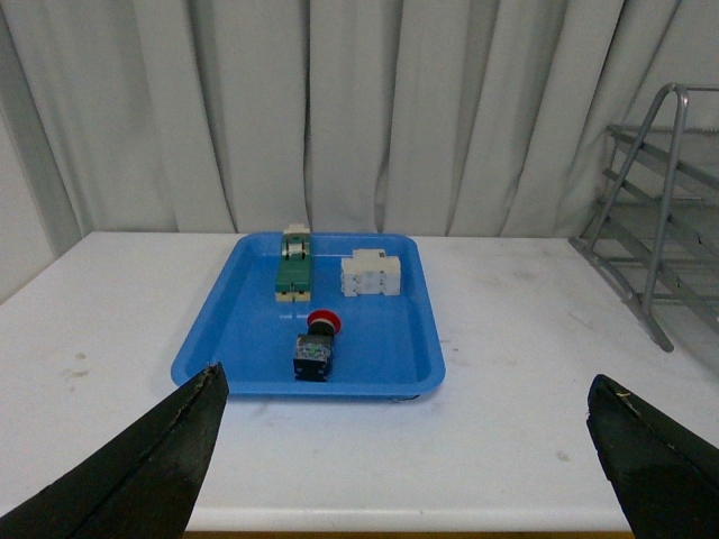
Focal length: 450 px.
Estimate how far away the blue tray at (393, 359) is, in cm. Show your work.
Real size: about 26.3 cm
Opposite edges: (200, 313), (432, 318)
Size in pixels = sqrt((432 - 200)^2 + (318 - 313)^2) = 232 px
Depth = focal length * real size / size in pixels = 450 * 26.3 / 232 = 51.0 cm
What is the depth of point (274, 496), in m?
0.353
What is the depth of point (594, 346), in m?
0.527
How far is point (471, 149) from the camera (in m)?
0.657
